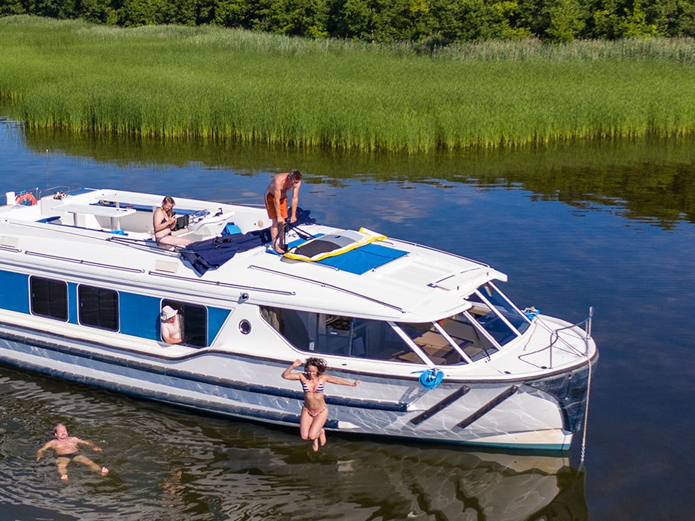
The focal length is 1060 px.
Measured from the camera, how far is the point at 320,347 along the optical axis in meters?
13.7

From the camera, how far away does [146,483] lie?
12.9 meters

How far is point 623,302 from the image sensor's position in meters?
19.2

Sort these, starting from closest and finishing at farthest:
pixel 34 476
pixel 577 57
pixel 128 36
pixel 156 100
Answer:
1. pixel 34 476
2. pixel 156 100
3. pixel 577 57
4. pixel 128 36

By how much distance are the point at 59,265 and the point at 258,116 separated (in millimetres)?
19807

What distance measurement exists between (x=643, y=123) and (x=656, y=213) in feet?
35.1

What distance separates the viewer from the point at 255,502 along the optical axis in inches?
496

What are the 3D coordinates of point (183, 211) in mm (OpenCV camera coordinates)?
(-2670, -802, 17192)

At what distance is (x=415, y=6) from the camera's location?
6020 centimetres

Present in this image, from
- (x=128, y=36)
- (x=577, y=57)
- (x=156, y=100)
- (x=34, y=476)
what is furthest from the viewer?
(x=128, y=36)

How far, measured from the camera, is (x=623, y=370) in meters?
16.3

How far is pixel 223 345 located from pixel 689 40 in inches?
1672

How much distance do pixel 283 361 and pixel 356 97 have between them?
77.6 ft

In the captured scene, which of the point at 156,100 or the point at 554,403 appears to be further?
the point at 156,100

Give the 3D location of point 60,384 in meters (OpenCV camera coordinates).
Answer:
(-4.30, 1.87, 15.67)

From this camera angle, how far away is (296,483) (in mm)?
13076

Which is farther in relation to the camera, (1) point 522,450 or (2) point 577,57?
(2) point 577,57

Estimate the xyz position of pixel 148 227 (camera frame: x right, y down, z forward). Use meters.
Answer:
(-3.24, -0.54, 17.15)

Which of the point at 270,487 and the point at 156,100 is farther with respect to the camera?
the point at 156,100

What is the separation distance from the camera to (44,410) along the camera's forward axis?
14860 mm

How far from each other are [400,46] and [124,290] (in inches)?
1698

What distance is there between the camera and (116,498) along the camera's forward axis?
41.1ft

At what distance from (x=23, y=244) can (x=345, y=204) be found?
39.2 ft
